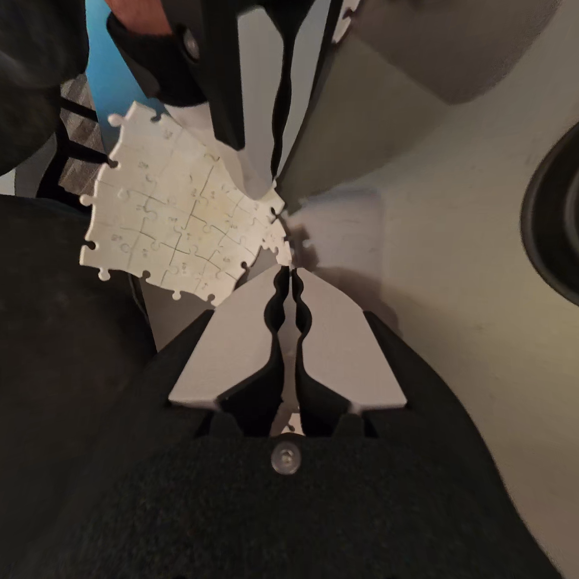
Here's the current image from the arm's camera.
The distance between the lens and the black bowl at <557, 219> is 9.2 cm.
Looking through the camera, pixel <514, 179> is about 10.4 cm away.
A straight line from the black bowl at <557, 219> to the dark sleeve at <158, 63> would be 15.5 cm long.
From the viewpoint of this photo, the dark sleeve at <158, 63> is 8.3 cm away.
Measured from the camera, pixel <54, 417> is 21.4 cm away.
